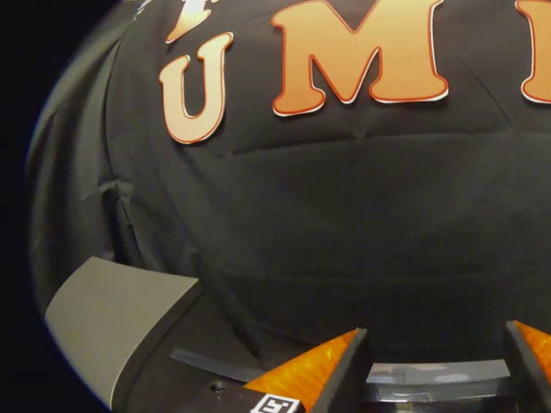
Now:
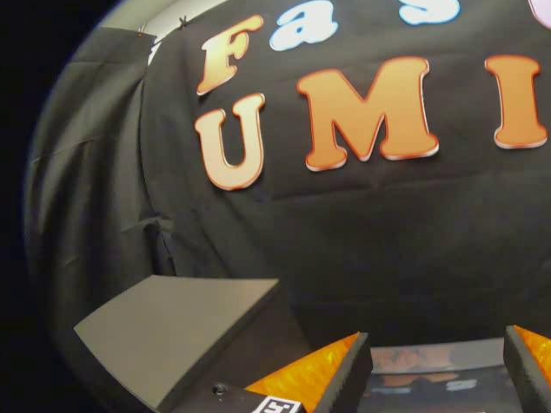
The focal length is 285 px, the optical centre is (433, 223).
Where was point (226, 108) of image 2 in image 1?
[191, 53]
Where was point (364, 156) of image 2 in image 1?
[348, 99]
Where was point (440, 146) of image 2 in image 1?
[449, 91]
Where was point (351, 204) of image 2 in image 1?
[328, 161]
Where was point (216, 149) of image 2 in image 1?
[177, 99]
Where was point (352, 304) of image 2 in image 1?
[327, 282]
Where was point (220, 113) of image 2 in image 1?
[184, 58]
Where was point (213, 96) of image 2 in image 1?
[181, 43]
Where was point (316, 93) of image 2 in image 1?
[294, 24]
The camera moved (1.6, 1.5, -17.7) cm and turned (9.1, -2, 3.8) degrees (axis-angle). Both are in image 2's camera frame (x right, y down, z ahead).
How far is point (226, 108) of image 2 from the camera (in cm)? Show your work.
Same point in image 1: (191, 53)
Lens distortion: too large to triangulate
Depth ~ 66.5 cm
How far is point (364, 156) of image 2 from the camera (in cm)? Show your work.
Same point in image 1: (348, 99)
Lens distortion: too large to triangulate
Depth ~ 73.7 cm
